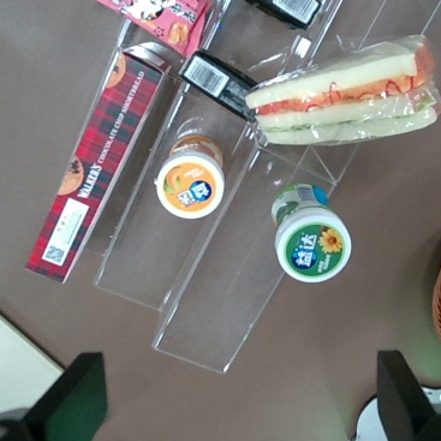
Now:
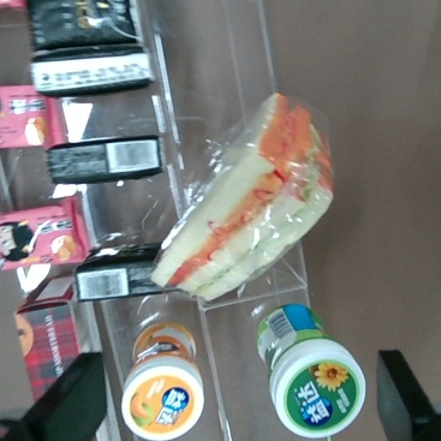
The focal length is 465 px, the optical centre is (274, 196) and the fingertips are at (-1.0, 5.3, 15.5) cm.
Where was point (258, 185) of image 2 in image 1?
[395, 79]
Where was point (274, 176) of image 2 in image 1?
[409, 80]
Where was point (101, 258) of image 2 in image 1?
[216, 58]
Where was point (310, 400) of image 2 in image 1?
[305, 247]
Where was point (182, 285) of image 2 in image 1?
[262, 117]
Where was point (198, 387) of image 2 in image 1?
[219, 195]
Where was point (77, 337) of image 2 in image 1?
[150, 102]
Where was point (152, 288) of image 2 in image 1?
[236, 106]
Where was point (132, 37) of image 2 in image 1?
out of view
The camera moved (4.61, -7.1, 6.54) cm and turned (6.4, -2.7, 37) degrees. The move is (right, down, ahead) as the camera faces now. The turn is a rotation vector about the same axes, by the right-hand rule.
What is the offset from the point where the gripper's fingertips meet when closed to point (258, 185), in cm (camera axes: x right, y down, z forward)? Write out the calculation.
Same point in image 1: (395, 79)
Lens distortion: small
Without the rotation = (395, 79) rotated by (-6.4, 2.7, -37) degrees = (336, 74)
Shift in y = 74 − 185 = -111 px
Pixels from centre = 74 − 196 = -122 px
Depth = (focal length × move down − pixels from centre × move ahead) / shift = (465 × (-7.1) − (-122) × 6.54) / (-111) = (-3301.5 − (-797.88)) / (-111) = -2503.62 / (-111) = 22.6 cm
Right of the camera = (x − centre x) × depth / focal length = (258 − 274) × 22.6 / 465 = -0.8 cm
Down from the camera = (y − centre y) × depth / focal length = (185 − 196) × 22.6 / 465 = -0.5 cm
Offset = (right, down, depth) − fingertips = (-0.8, -0.5, 22.6) − (-1.0, 5.3, 15.5) = (0.2, -5.8, 7.1) cm
Between the fingers? no
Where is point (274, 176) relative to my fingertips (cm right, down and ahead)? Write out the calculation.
Same point in image 1: (409, 80)
Lens distortion: small
Without the rotation = (409, 80) rotated by (-6.4, 2.7, -37) degrees = (347, 67)
Shift in y = 67 − 176 = -109 px
Pixels from centre = 67 − 196 = -129 px
Depth = (focal length × move down − pixels from centre × move ahead) / shift = (465 × (-7.1) − (-129) × 6.54) / (-109) = (-3301.5 − (-843.66)) / (-109) = -2457.84 / (-109) = 22.5 cm
Right of the camera = (x − centre x) × depth / focal length = (274 − 274) × 22.5 / 465 = 0.0 cm
Down from the camera = (y − centre y) × depth / focal length = (176 − 196) × 22.5 / 465 = -1.0 cm
Offset = (right, down, depth) − fingertips = (0.0, -1.0, 22.5) − (-1.0, 5.3, 15.5) = (1.0, -6.3, 7.0) cm
Between the fingers? no
